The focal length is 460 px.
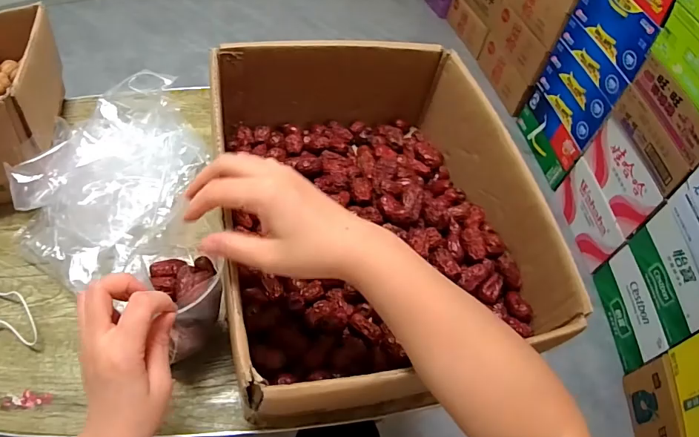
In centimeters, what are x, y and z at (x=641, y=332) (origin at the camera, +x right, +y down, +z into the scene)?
(101.8, 36.8, 129.3)

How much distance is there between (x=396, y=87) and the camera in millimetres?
653

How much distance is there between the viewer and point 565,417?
0.283 meters

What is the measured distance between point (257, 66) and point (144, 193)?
22.1cm

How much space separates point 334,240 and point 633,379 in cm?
147.3

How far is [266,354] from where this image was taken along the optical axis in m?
0.416

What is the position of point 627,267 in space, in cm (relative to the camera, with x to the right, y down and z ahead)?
(99.5, 16.1, 138.7)

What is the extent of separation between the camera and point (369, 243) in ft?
1.035

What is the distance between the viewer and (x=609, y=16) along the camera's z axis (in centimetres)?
138.1

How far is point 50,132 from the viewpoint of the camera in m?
0.489

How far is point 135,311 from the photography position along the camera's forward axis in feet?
0.898

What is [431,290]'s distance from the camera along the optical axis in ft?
1.015

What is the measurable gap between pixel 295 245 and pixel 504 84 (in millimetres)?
2099

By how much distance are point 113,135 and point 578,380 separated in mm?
1648

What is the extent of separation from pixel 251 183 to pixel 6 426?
40.1cm

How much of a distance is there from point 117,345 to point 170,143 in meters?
0.373

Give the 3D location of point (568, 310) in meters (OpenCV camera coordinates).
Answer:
(0.231, 0.092, 0.430)

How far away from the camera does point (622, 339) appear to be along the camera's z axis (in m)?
1.381
